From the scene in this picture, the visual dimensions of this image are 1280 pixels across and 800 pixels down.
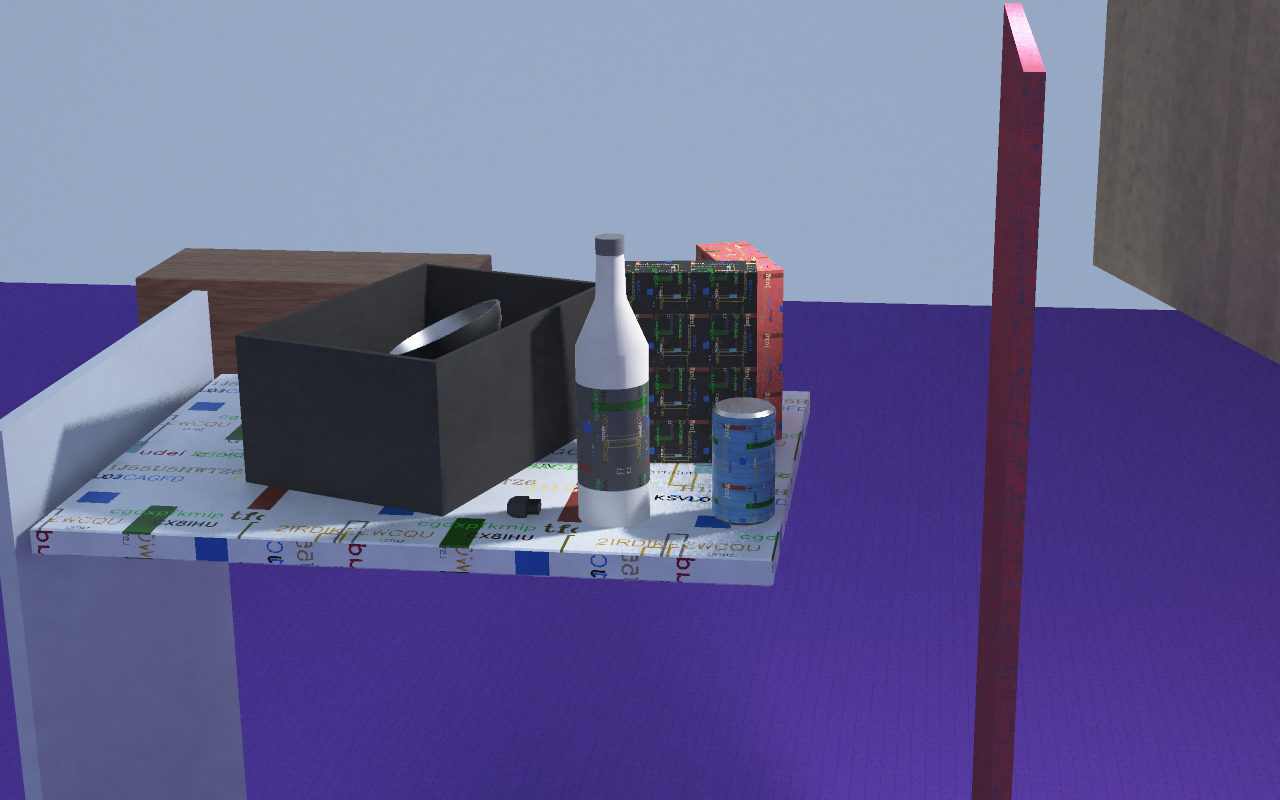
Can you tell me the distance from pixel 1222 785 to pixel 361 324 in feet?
6.30

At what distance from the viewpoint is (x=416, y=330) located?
2.48 m

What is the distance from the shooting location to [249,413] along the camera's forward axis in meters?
2.19

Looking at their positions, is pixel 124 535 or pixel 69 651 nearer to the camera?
pixel 124 535

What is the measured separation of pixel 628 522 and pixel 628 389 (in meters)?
0.14

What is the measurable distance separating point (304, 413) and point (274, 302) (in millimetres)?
2968

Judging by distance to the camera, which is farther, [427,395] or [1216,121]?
[1216,121]

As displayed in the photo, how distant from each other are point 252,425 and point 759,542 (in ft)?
1.93

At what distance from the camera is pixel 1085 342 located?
628.9 centimetres

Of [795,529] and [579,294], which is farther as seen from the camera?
[795,529]

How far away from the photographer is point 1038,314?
663.1 cm

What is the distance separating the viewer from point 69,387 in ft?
7.24

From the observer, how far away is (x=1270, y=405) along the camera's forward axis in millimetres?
5627

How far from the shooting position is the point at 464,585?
4417 millimetres

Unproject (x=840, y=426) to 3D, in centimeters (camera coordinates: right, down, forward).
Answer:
(55.4, 7.3, 548.9)

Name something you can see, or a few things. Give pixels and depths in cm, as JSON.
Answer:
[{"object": "box", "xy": [694, 347], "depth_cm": 222.5}, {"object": "can", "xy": [743, 460], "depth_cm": 204.6}]

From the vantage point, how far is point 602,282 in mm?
2018

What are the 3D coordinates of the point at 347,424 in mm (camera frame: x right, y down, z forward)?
(-314, 26, 2132)
